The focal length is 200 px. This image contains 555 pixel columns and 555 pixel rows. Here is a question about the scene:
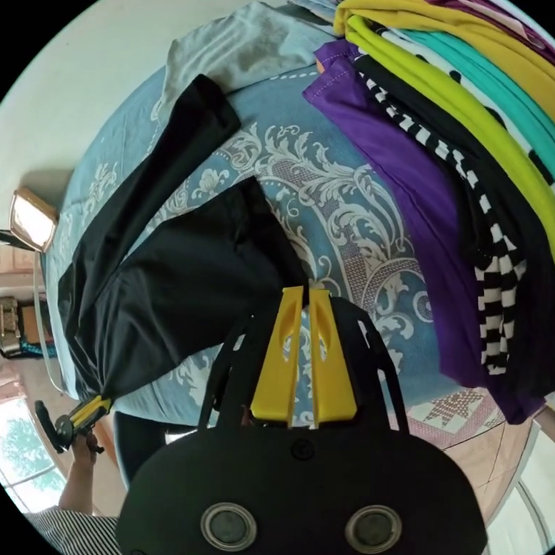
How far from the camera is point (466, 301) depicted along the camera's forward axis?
0.332 ft

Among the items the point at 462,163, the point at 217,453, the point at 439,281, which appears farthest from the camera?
the point at 439,281

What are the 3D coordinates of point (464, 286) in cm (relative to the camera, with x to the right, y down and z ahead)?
(13.0, 0.3, 10.1)

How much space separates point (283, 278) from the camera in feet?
0.683

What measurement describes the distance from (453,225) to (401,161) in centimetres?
6.7

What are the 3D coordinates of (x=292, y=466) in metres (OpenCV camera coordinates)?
(0.002, 0.047, 0.036)

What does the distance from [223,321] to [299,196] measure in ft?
0.541

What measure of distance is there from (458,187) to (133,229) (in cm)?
43.7

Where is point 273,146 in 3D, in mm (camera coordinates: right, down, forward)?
(-10, -163, 223)

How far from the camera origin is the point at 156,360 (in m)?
0.272

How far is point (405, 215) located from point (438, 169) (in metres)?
0.051

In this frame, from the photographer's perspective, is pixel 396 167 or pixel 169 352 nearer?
pixel 396 167

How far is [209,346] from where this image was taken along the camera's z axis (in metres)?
0.235

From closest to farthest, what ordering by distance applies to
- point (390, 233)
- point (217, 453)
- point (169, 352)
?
point (217, 453) < point (390, 233) < point (169, 352)

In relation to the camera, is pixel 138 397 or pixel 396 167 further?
pixel 138 397

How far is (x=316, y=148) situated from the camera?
20.4 cm

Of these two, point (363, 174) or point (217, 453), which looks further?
point (363, 174)

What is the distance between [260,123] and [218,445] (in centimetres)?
32.0

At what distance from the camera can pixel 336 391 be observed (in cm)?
6.0

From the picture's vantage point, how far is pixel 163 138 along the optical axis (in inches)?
9.87

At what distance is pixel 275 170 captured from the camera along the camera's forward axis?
22.0 centimetres

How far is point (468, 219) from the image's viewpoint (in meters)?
0.093

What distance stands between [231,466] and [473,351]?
169 mm
